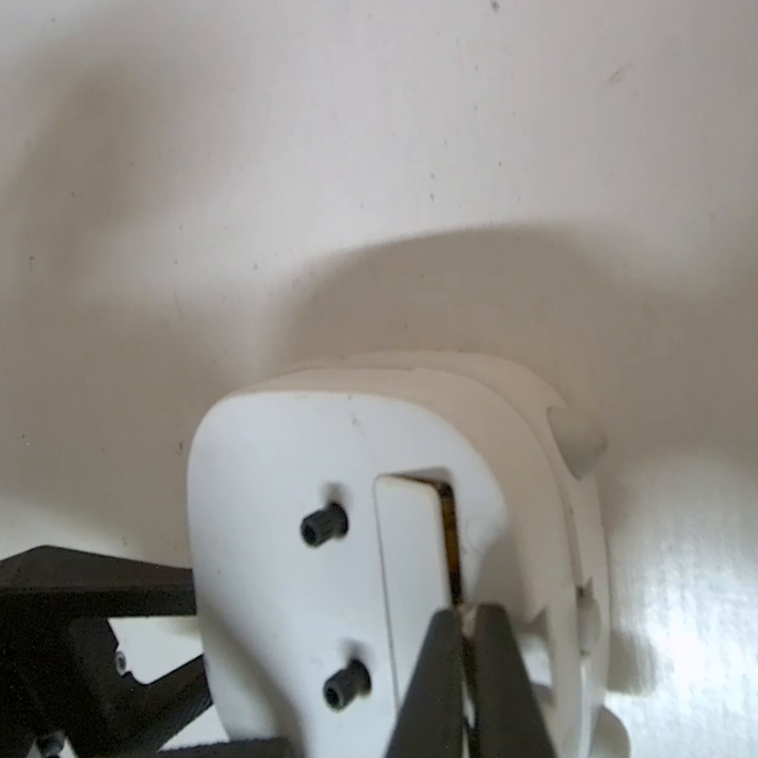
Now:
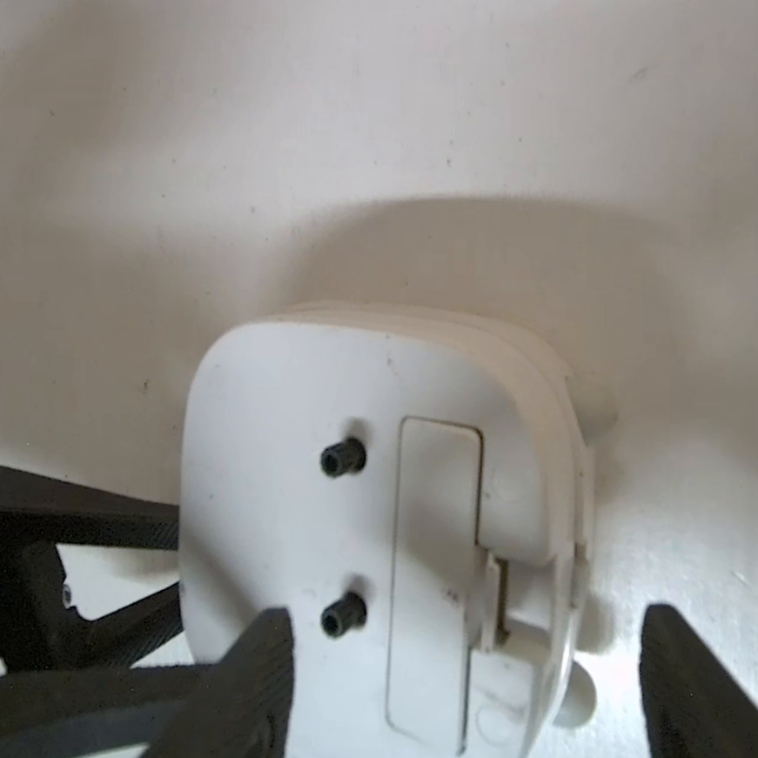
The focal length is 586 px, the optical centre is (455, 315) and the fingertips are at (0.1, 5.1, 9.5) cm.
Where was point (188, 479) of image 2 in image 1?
[197, 554]
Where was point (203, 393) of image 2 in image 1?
[198, 469]
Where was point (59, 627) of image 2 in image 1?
[113, 696]
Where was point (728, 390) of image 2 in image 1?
[743, 406]
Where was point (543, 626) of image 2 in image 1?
[545, 681]
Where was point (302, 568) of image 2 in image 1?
[306, 637]
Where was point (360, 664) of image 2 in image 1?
[373, 732]
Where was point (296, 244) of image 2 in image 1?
[297, 296]
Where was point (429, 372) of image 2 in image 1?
[393, 429]
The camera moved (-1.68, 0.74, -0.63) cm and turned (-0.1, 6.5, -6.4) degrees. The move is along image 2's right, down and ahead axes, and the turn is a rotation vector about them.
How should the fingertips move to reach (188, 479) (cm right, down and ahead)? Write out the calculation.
Same point in image 1: (197, 554)
Lens distortion: small
Without the rotation = (197, 554) rotated by (0.1, -6.5, 6.4) degrees = (86, 532)
Disparity in x = 86 - 188 = -102 px
Pixels from centre = 86 - 455 = -369 px
Depth = (focal length * move right - pixels from centre * move ahead) / disparity = (586 * (-1.68) - (-369) * (-0.63)) / (-102) = (-984.48 - 232.47) / (-102) = -1216.95 / (-102) = 11.9 cm
Right of the camera: about -5.5 cm
Down from the camera: about 3.1 cm
From the fingertips = (right, down, depth) - fingertips = (-5.5, 3.1, 11.9) - (0.1, 5.1, 9.5) = (-5.6, -2.0, 2.4) cm
Would the fingertips close on that exact spot? no
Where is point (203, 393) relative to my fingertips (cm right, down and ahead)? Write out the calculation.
Same point in image 1: (198, 469)
Lens distortion: small
Without the rotation = (198, 469) rotated by (0.1, -6.5, 6.4) degrees = (98, 442)
Disparity in x = 98 - 203 = -105 px
Pixels from centre = 98 - 455 = -357 px
Depth = (focal length * move right - pixels from centre * move ahead) / disparity = (586 * (-1.68) - (-357) * (-0.63)) / (-105) = (-984.48 - 224.91) / (-105) = -1209.39 / (-105) = 11.5 cm
Right of the camera = (x - centre x) * depth / focal length = (203 - 455) * 11.5 / 586 = -4.9 cm
Down from the camera = (y - centre y) * depth / focal length = (393 - 315) * 11.5 / 586 = 1.5 cm
From the fingertips = (right, down, depth) - fingertips = (-4.9, 1.5, 11.5) - (0.1, 5.1, 9.5) = (-5.0, -3.6, 2.0) cm
Would the fingertips close on that exact spot? no
